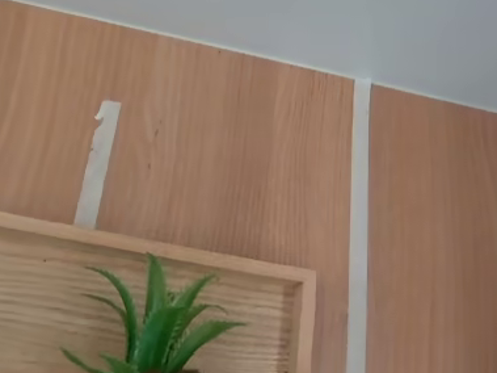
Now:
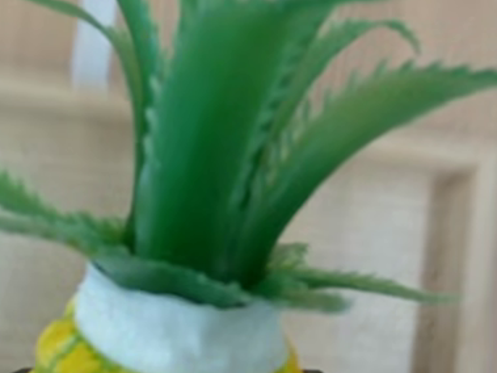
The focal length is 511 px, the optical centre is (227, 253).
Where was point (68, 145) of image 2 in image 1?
[74, 261]
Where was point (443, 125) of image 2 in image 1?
[292, 260]
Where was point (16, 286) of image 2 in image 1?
[34, 344]
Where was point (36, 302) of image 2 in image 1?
[45, 354]
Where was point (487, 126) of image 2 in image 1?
[317, 262]
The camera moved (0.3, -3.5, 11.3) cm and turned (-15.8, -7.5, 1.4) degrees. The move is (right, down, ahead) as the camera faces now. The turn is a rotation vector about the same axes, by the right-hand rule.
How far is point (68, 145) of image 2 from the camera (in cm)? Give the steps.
Same point in image 1: (74, 261)
Lens distortion: small
Without the rotation = (74, 261) rotated by (15.8, 7.5, -1.4) degrees = (140, 122)
Disparity in x = 140 - 68 = 72 px
Pixels from centre = 140 - 227 = -87 px
Depth = (focal length * move right - pixels from centre * move ahead) / disparity = (511 * 0.3 - (-87) * 11.3) / 72 = (153.3 - (-983.1)) / 72 = 1136.4 / 72 = 15.8 cm
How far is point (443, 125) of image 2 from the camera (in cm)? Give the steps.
Same point in image 1: (292, 260)
Lens distortion: small
Without the rotation = (292, 260) rotated by (15.8, 7.5, -1.4) degrees = (364, 111)
Disparity in x = 364 - 443 = -79 px
Pixels from centre = 364 - 227 = 137 px
Depth = (focal length * move right - pixels from centre * move ahead) / disparity = (511 * 0.3 - 137 * 11.3) / (-79) = (153.3 - 1548.1) / (-79) = -1394.8 / (-79) = 17.7 cm
